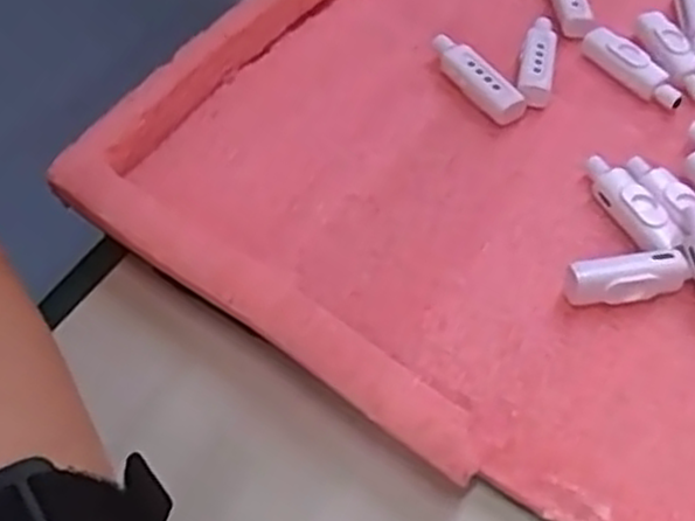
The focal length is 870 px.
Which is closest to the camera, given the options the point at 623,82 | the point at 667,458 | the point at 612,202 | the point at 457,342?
the point at 667,458

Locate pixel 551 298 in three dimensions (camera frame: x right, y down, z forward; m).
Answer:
(0.078, 0.015, 0.325)

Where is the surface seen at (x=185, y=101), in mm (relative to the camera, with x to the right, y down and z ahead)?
(-69, -68, 381)

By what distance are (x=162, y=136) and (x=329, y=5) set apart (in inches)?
4.81

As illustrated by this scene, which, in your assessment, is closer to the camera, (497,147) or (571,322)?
(571,322)

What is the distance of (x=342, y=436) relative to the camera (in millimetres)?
305

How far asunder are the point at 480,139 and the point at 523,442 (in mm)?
146

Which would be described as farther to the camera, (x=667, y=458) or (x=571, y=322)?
(x=571, y=322)

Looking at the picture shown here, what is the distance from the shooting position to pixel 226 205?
1.136ft

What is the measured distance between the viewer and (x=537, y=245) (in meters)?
0.341

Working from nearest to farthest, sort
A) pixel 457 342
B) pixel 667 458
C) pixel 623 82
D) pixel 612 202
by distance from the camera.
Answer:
1. pixel 667 458
2. pixel 457 342
3. pixel 612 202
4. pixel 623 82

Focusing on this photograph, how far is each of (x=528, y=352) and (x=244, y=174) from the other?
13.7 cm

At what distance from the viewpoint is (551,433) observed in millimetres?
289

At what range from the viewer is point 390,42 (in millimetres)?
420

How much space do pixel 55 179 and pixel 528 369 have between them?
19.3 cm

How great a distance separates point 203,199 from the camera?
34.7 centimetres

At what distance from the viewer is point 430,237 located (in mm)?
344

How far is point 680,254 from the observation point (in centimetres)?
32.0

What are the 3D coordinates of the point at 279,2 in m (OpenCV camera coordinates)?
(-0.032, -0.122, 0.414)

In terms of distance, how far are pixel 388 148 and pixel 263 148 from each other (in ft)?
0.174

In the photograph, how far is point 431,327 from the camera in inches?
12.41

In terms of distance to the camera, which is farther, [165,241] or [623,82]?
[623,82]

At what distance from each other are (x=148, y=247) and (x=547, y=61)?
19.7 centimetres
